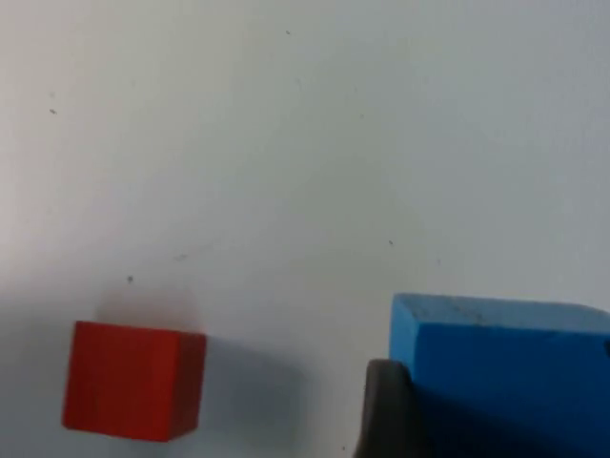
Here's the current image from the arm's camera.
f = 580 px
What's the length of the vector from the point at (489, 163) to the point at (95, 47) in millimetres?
I get 245 mm.
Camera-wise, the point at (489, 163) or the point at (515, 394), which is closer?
Closer: the point at (515, 394)
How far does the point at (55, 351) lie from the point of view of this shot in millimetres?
328 mm from the camera.
